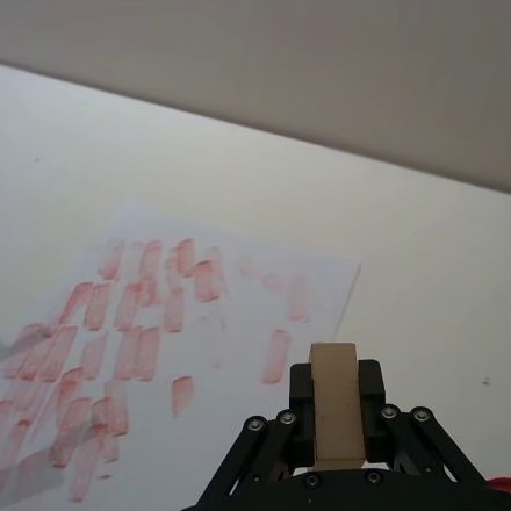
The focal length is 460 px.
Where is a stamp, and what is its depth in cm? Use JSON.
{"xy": [336, 415], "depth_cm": 15.5}
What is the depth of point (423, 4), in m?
0.358
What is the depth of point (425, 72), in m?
0.394
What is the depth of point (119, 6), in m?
0.448
